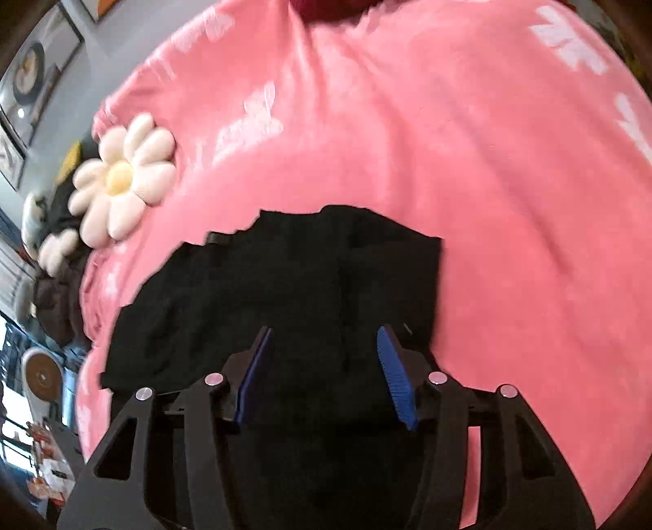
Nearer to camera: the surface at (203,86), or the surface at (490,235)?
surface at (490,235)
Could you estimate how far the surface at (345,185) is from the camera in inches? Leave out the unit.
10.6
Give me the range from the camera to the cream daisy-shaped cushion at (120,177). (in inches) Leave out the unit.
23.5
